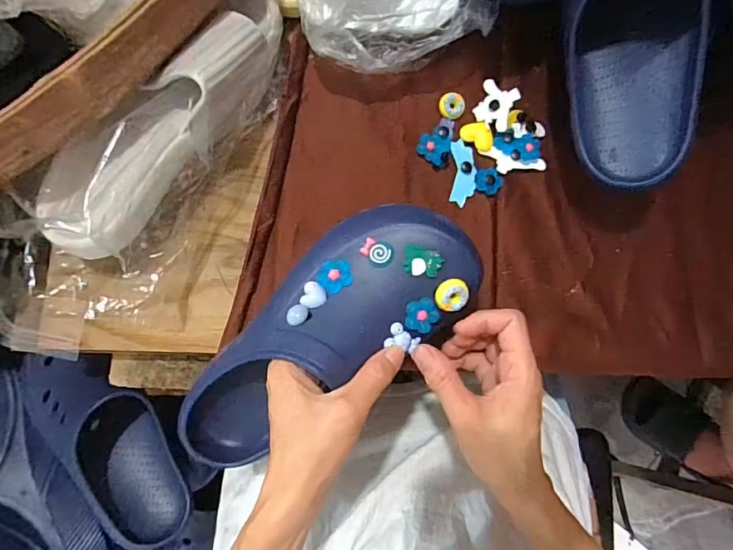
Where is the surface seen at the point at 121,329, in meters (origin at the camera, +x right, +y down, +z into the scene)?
(-0.202, 0.046, 0.405)

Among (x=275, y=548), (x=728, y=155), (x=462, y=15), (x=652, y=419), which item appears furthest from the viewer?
(x=652, y=419)

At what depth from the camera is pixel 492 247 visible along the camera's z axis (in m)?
0.423

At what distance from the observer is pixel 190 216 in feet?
1.375

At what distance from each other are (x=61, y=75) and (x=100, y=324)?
190mm

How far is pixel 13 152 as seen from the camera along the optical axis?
0.334m

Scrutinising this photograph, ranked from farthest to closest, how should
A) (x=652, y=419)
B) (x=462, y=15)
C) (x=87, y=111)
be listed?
(x=652, y=419)
(x=462, y=15)
(x=87, y=111)

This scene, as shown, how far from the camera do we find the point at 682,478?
0.844 metres

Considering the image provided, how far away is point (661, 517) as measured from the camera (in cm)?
100.9

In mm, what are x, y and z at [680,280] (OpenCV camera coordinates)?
(302, 5, 423)

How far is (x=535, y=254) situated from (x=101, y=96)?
370 millimetres

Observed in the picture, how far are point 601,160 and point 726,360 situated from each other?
0.737 ft

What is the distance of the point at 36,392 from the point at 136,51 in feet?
1.251

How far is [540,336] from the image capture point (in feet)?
1.361

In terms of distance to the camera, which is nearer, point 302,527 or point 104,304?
point 302,527

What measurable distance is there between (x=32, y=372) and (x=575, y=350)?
557 mm

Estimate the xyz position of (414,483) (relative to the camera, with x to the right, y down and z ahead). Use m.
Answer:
(0.047, 0.194, 0.433)

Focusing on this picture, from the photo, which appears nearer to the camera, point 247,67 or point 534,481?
point 534,481

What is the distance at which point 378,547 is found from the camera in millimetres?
382

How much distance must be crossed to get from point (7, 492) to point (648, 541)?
117.6 centimetres

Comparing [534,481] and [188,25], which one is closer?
[534,481]

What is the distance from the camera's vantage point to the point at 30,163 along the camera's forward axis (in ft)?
1.151

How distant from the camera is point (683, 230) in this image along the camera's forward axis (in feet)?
1.418
